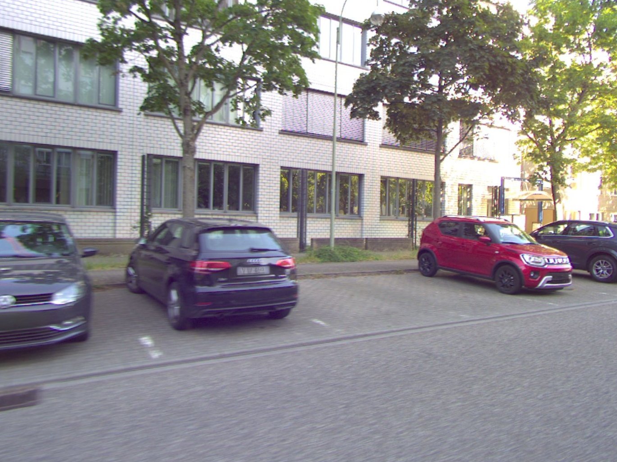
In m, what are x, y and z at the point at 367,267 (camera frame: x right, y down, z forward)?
(1.56, 0.95, 11.93)

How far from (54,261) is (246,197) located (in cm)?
1573

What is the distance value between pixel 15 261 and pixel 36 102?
1199 centimetres

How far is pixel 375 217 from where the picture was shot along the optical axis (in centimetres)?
2212

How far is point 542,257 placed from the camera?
9.55 m

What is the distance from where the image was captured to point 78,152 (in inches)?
618

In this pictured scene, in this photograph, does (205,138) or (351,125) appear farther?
(351,125)

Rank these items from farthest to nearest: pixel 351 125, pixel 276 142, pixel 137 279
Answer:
pixel 351 125
pixel 276 142
pixel 137 279

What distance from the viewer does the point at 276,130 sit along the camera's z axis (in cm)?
1916

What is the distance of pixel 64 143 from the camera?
14.9 m

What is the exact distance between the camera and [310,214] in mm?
20281

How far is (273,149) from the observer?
19.1 metres

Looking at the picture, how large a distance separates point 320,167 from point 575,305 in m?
13.4

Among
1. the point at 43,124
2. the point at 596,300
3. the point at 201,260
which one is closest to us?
the point at 201,260

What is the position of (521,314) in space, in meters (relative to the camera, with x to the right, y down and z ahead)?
(3.54, 1.34, 7.54)

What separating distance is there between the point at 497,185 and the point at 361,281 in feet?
57.4

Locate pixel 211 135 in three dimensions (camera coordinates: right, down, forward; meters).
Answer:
(-3.90, -3.65, 17.57)

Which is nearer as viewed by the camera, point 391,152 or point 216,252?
point 216,252

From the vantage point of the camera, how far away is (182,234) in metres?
6.20

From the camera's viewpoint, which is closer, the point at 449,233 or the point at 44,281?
the point at 44,281

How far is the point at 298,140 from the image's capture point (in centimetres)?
1973

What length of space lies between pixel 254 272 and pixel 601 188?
117 feet

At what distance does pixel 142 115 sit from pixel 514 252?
13.2 meters
